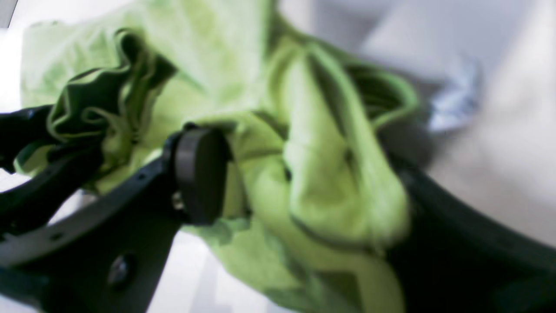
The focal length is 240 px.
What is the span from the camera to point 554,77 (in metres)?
0.09

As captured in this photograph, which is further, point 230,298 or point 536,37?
point 230,298

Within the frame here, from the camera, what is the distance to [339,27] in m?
0.13

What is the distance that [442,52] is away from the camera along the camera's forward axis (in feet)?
0.34

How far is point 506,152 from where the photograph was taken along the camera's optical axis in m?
0.09

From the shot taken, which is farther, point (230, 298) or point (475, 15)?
point (230, 298)

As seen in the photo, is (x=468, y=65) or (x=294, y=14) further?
(x=294, y=14)

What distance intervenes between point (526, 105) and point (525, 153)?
19 millimetres

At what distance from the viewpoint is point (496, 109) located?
0.10 m

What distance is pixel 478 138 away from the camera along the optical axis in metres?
0.10

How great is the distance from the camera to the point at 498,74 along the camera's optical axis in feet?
0.31

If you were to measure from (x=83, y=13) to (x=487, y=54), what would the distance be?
350 mm

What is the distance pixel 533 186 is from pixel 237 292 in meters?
0.15

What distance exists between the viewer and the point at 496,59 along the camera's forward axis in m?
0.10

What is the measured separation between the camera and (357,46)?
4.81 inches

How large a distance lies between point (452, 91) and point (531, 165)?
0.04m

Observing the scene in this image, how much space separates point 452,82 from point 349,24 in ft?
0.19

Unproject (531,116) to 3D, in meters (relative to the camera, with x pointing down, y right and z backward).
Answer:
(-0.015, 0.097, -0.090)

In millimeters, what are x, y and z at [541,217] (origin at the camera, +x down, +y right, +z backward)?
(23, 98, -87)

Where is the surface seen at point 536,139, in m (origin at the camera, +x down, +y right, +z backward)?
(-0.007, 0.098, -0.089)

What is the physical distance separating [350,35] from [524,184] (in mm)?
99
